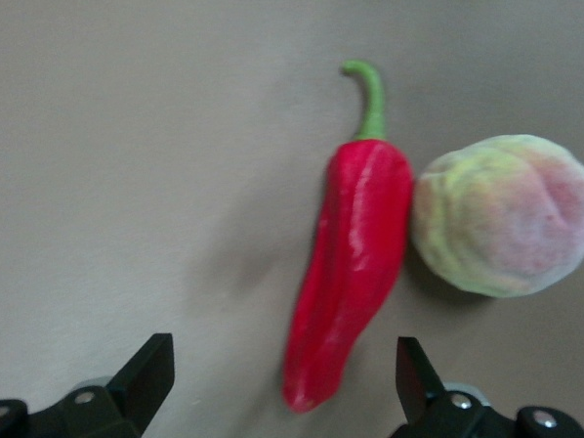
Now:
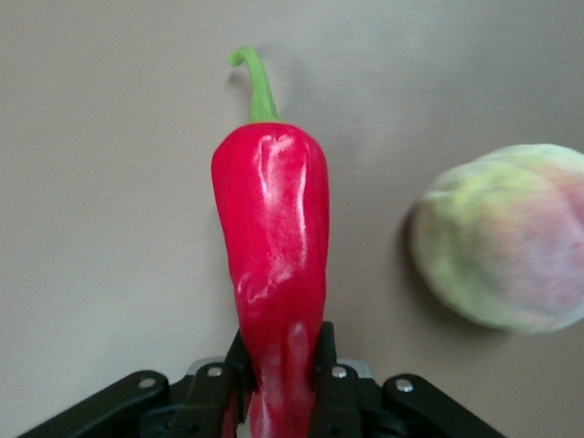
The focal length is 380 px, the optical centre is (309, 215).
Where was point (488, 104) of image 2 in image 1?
[477, 99]
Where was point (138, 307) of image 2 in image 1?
[154, 275]
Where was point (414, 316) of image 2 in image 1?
[406, 288]
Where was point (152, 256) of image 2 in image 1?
[169, 228]
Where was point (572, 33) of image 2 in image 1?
[551, 39]
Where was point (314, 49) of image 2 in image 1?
[323, 43]
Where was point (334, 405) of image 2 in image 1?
on the gripper
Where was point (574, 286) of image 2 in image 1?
[546, 253]
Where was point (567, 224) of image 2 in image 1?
[542, 199]
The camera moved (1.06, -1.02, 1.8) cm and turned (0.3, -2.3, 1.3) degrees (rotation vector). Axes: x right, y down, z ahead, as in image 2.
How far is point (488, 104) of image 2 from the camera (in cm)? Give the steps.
Same point in image 1: (477, 99)
Lens distortion: small
Corrected for the turn = (477, 99) rotated by (-0.3, 2.3, -1.3) degrees = (493, 95)
Disparity in y = 95 - 104 = -9 px, too small to triangulate
Depth by eye ≈ 18.6 cm
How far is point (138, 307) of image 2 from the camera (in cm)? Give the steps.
Same point in image 1: (154, 275)
Lens distortion: small
Corrected for the turn = (154, 275) rotated by (-0.3, 2.3, -1.3) degrees = (173, 279)
Disparity in x = 173 - 138 = 35 px
Pixels from centre = 173 - 309 = -136 px
Depth = (focal length * move right - pixels from centre * move ahead) / disparity = (380 * 1.06 - (-136) * 1.8) / 35 = (402.8 - (-244.8)) / 35 = 647.6 / 35 = 18.5 cm
